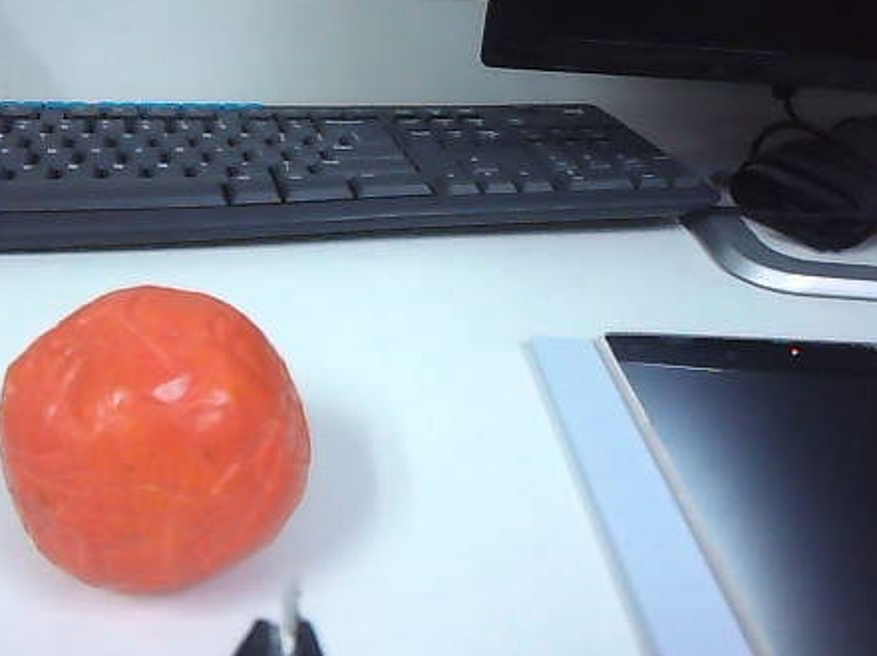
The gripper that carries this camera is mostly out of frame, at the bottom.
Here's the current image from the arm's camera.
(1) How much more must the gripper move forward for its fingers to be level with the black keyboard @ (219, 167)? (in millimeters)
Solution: Approximately 324 millimeters
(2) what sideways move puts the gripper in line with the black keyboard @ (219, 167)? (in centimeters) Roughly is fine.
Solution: 7 centimeters to the left
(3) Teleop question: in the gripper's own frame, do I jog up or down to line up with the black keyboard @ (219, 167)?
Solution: Down
